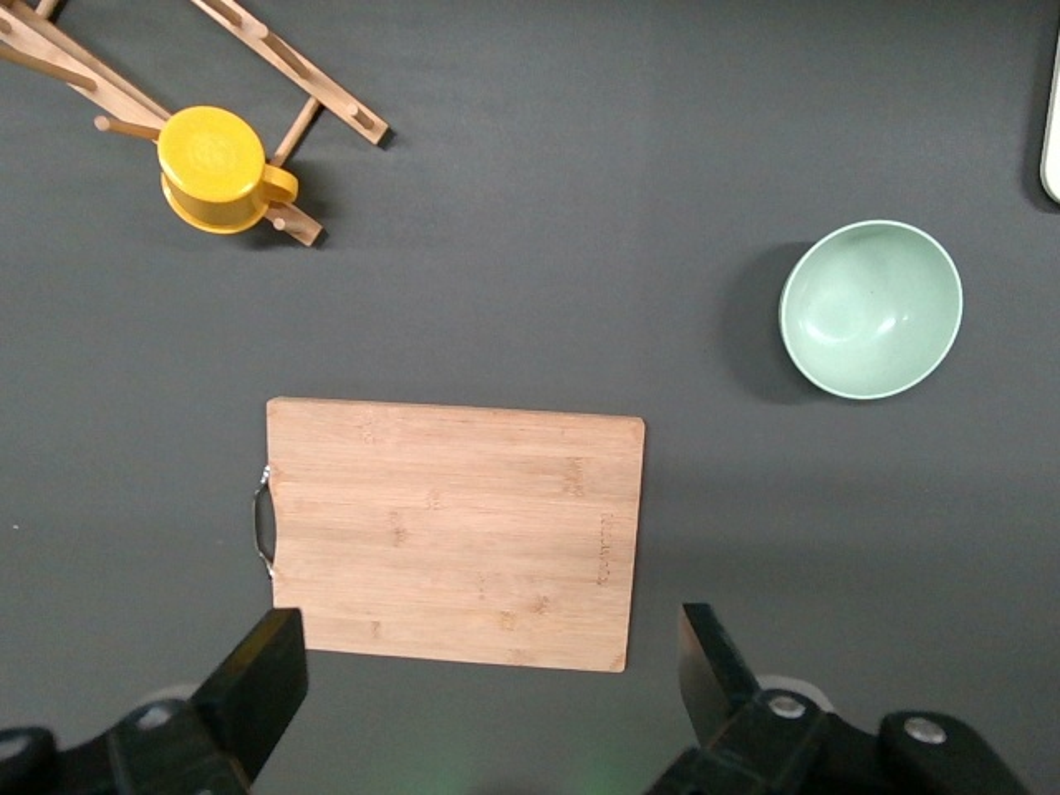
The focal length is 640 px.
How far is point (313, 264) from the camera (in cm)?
55.3
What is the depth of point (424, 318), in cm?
55.6
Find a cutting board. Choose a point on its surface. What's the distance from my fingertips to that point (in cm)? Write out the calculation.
Where the fingertips would meet: at (494, 647), depth ≈ 16.4 cm
Cutting board: at (448, 534), depth ≈ 57.6 cm
Ahead = object depth - fingertip depth = 57.6 - 16.4 = 41.2 cm
Right of the fingertips ≈ -6.8 cm
Down from the fingertips ≈ 5.4 cm
Distance = √(ahead² + right² + down²) = √(41.2² + (-6.8)² + 5.4²) = 42.1 cm
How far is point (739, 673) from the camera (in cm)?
11.7
